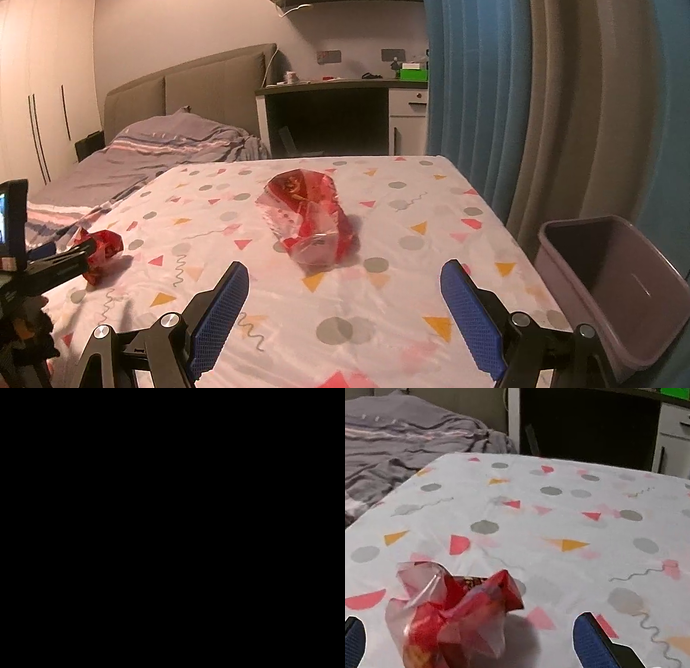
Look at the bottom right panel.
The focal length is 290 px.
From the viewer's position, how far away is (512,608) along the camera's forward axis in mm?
183

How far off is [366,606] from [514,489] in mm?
280

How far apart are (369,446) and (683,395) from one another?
5.537 feet

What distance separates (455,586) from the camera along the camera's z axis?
14.3 cm

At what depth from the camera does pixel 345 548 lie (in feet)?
0.919

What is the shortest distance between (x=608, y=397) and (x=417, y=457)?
0.967 metres

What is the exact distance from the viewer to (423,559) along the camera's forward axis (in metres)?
0.271

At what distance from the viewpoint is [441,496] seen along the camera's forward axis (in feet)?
1.322

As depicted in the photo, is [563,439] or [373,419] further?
[563,439]

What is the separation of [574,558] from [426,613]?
187mm

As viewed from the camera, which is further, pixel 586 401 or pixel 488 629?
pixel 586 401

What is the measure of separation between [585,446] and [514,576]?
4.667 ft

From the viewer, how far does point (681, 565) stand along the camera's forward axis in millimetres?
283

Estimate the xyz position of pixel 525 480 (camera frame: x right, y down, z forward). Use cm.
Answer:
(1.4, -7.6, 46.5)

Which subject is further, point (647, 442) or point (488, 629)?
point (647, 442)

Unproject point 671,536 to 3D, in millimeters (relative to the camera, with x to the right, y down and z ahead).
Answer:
(198, 9, 333)

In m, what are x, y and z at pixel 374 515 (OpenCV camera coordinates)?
(-0.187, -0.019, 0.350)

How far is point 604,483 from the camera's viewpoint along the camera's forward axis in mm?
473

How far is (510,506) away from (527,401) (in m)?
1.200

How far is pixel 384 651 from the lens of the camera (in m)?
0.174

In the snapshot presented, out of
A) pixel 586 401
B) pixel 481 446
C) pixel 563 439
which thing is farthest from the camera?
pixel 563 439

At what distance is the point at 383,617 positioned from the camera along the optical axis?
0.661 feet

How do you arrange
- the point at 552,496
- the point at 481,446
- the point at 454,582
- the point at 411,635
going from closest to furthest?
the point at 411,635
the point at 454,582
the point at 552,496
the point at 481,446
